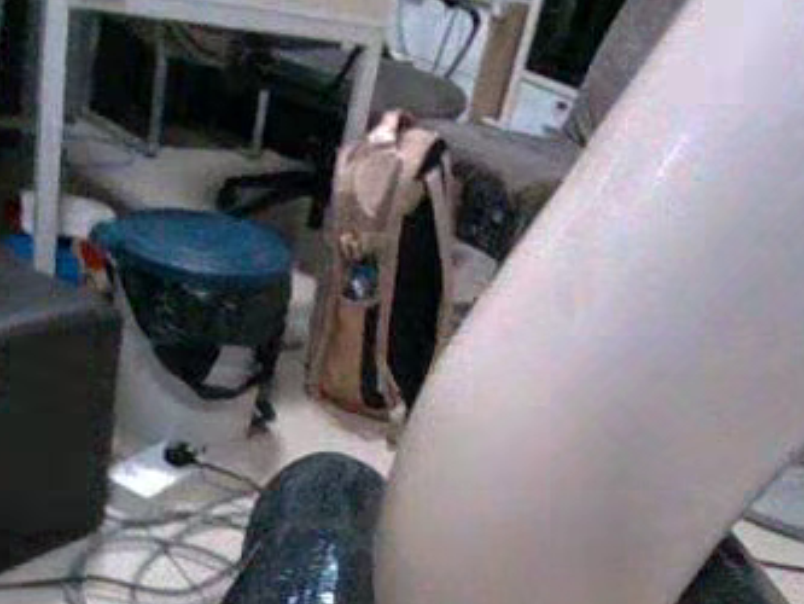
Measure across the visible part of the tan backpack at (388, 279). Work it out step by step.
Physical size ≈ 42.5 cm
Edges: (368, 414), (413, 123)
Size in the image = √((413 - 368)² + (414 - 123)²) = 294 px
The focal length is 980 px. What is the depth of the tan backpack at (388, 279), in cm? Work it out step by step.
Distance from the camera = focal length × physical size / size in the image = 980 × 42.5 / 294 = 141.7 cm
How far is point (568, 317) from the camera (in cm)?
6.0
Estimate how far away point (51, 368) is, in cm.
97.6
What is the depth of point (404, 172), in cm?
134.7
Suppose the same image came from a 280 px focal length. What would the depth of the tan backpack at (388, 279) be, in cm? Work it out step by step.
Distance from the camera = focal length × physical size / size in the image = 280 × 42.5 / 294 = 40.5 cm
